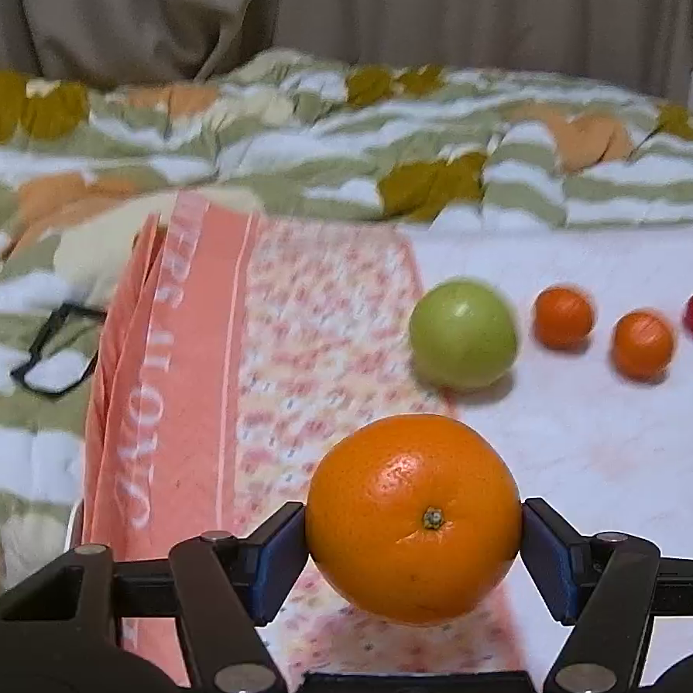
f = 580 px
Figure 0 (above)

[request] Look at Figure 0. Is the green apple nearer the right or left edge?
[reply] right
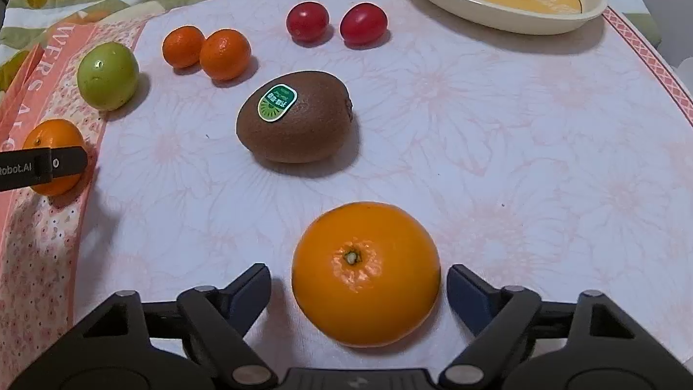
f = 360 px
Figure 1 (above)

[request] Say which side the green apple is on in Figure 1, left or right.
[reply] left
